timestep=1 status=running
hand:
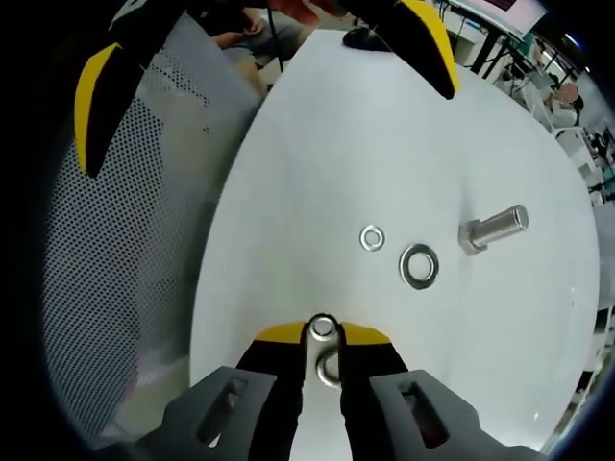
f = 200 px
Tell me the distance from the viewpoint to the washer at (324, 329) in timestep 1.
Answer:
5.0 inches.
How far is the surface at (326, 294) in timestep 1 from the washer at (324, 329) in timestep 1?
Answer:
1.0 inches.
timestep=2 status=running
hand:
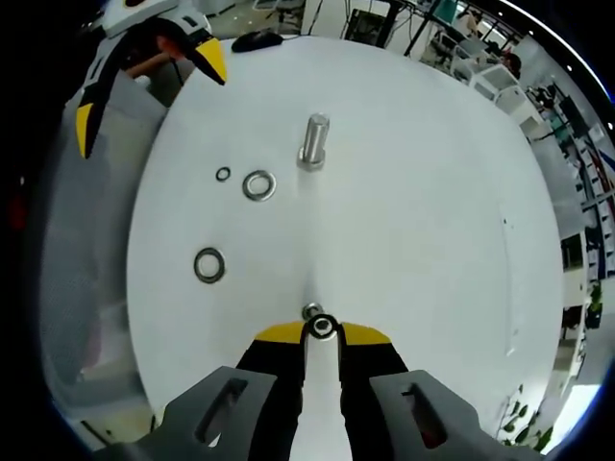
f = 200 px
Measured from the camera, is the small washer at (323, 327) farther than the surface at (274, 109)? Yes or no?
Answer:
No.
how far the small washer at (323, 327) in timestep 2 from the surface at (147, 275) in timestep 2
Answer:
7.7 inches.
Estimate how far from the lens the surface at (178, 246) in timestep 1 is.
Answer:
5.8 inches.
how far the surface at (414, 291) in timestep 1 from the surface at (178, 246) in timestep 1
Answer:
7.7 inches.
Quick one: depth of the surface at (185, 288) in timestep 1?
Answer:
6.3 inches.
